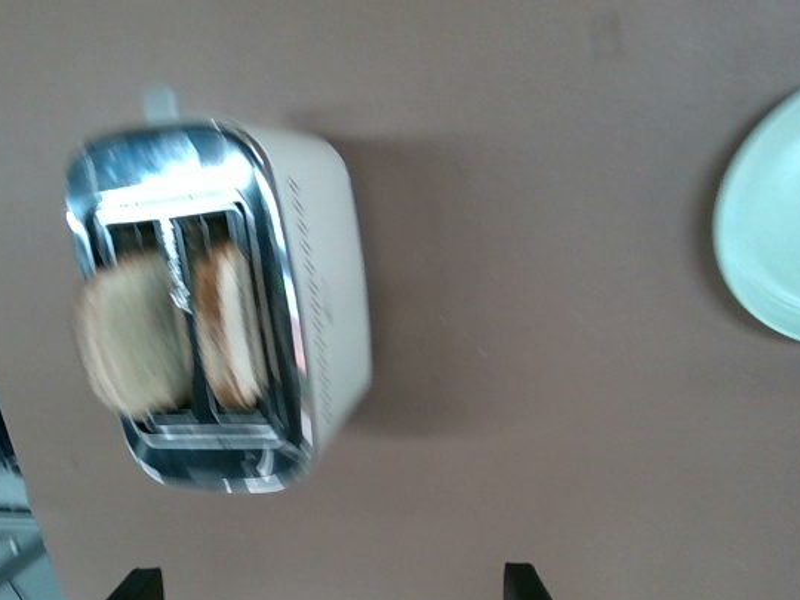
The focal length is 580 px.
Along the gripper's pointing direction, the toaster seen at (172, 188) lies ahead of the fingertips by 197 millimetres.
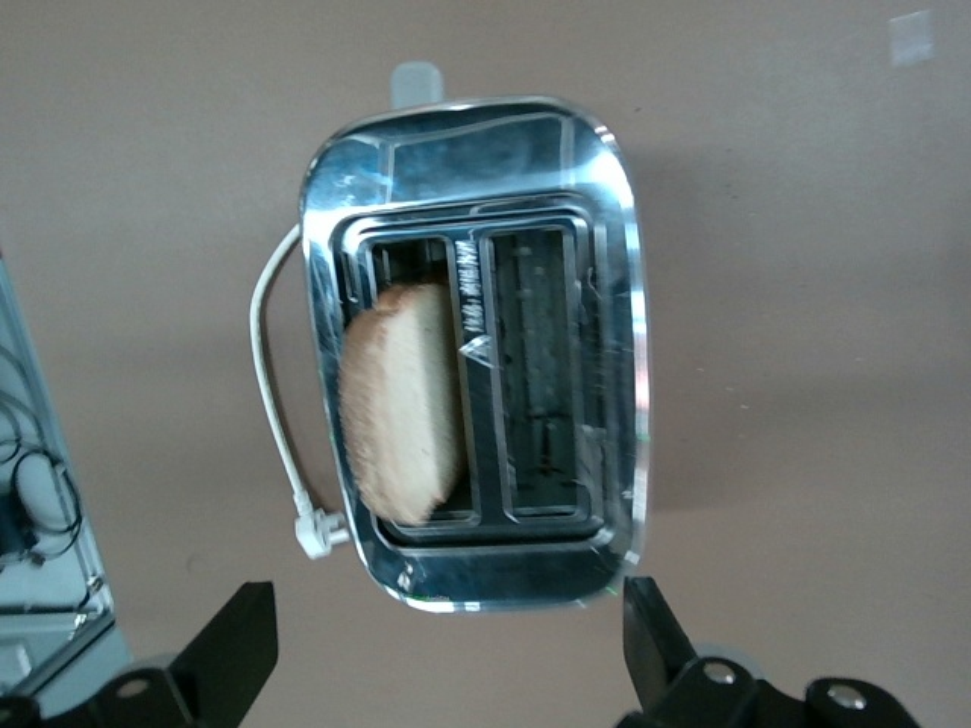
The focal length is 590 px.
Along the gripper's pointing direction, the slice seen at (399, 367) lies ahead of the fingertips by 85 millimetres.
